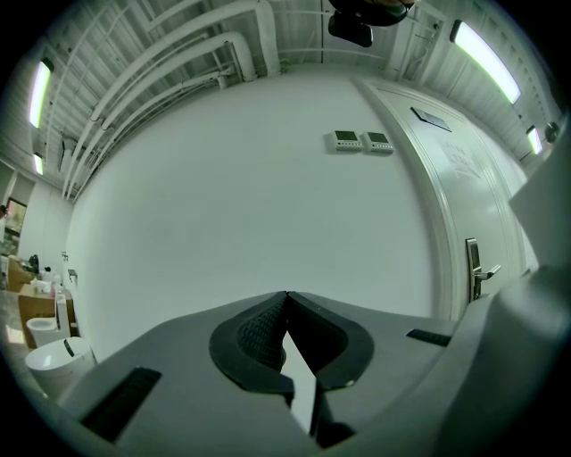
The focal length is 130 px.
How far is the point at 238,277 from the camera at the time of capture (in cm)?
29.4

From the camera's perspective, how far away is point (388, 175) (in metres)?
0.323

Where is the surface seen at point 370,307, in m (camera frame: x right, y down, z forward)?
(0.188, 0.177, 0.243)

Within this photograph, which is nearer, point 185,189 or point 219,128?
point 185,189

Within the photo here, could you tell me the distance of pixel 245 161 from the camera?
387 millimetres

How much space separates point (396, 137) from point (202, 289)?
2.638 feet

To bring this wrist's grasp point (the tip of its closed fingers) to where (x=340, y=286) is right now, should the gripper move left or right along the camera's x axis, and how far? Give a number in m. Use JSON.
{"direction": "right", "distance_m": 0.110}

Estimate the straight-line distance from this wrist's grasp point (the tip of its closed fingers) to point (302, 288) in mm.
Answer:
182

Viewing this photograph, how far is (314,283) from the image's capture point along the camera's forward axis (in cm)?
27.2

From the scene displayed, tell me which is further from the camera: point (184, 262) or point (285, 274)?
point (184, 262)

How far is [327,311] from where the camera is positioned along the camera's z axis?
0.070 m

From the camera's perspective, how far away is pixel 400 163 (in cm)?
33.1

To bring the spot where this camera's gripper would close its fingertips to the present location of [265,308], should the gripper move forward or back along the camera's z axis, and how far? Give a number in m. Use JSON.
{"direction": "back", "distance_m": 0.033}

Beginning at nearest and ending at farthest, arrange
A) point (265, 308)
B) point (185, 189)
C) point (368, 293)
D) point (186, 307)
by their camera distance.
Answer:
point (265, 308), point (368, 293), point (186, 307), point (185, 189)

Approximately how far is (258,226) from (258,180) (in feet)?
0.435

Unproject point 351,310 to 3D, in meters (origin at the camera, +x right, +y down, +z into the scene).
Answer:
(0.040, 0.050, 0.070)

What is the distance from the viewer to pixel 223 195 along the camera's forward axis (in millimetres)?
360

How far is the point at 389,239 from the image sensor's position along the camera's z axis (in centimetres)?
27.7

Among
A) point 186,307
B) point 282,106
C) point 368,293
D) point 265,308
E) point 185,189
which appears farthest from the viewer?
point 282,106

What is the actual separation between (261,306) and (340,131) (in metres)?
0.509

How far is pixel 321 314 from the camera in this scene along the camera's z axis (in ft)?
0.223

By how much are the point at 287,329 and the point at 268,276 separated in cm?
19.3

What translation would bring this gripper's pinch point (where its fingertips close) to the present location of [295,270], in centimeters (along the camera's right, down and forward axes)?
(1.5, 3.9, 17.5)

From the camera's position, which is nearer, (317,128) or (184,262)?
(184,262)

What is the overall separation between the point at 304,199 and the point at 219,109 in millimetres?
708

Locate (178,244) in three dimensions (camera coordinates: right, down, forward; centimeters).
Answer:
(-31.6, 4.9, 33.8)

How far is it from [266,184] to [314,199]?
0.135m
